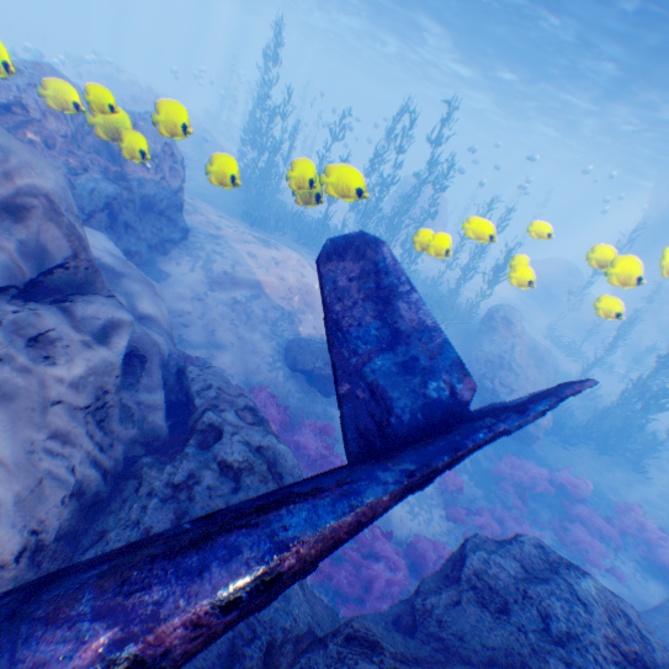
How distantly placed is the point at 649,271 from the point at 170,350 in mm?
35037

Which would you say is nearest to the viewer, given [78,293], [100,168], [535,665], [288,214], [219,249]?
[535,665]

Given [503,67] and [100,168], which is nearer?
[100,168]

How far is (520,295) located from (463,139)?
57646 millimetres

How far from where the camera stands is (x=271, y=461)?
504 cm

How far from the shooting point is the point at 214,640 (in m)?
2.58

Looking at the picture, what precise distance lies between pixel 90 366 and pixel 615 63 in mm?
24891

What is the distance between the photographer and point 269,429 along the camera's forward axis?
5.56 m

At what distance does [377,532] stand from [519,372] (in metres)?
8.79

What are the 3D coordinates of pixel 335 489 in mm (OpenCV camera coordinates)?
(4, 1223, 3102)

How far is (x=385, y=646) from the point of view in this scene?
12.2 feet

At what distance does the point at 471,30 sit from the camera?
74.8 ft

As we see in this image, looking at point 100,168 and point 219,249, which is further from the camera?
point 219,249

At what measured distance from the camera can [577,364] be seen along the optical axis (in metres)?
22.4

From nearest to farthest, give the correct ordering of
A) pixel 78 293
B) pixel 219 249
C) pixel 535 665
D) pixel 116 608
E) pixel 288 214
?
pixel 116 608
pixel 535 665
pixel 78 293
pixel 219 249
pixel 288 214

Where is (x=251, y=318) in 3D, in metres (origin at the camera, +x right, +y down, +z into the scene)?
(-2.44, -0.47, 11.46)

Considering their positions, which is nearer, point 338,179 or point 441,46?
point 338,179

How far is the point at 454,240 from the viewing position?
139ft

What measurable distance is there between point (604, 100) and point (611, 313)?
78.4 feet

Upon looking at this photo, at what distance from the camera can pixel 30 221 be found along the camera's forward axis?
4.37 meters

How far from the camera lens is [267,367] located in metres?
11.0

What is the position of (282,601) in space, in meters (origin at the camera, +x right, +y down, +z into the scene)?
(-0.54, 2.76, 4.04)

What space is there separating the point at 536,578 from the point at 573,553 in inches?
351
